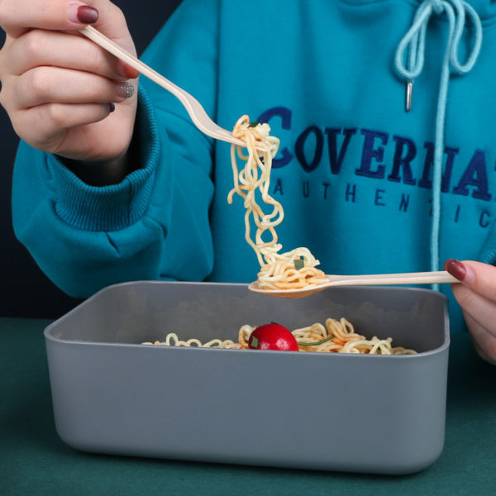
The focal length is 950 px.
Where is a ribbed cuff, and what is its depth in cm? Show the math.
Position in the image: (112, 196)
Edge pixels: (70, 224), (158, 140)
Size in the image = sqrt((158 - 70)^2 + (224 - 140)^2) = 122 px
True size ≈ 6.8 cm
Depth = focal length * true size / size in the image = 950 * 6.8 / 122 = 53.0 cm
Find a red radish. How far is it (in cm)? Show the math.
Position in the image: (273, 338)
Edge pixels: (250, 336), (296, 341)
Size in the image = sqrt((296 - 250)^2 + (341 - 336)^2) = 46 px
True size ≈ 2.3 cm
Depth = focal length * true size / size in the image = 950 * 2.3 / 46 = 47.5 cm
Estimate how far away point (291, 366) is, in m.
0.40
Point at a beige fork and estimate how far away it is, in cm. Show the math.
Position in the image: (169, 87)
Edge pixels: (84, 27), (264, 150)
Size in the image = sqrt((264 - 84)^2 + (150 - 27)^2) = 218 px
True size ≈ 11.0 cm
Depth = focal length * true size / size in the image = 950 * 11.0 / 218 = 47.9 cm
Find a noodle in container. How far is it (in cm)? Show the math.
Position in the image: (250, 380)
Edge pixels: (51, 370), (445, 387)
Size in the image = sqrt((445 - 51)^2 + (387 - 370)^2) = 394 px
True size ≈ 17.0 cm
Depth = focal length * true size / size in the image = 950 * 17.0 / 394 = 41.0 cm
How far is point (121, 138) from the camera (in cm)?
51.5
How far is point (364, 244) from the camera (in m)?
0.67
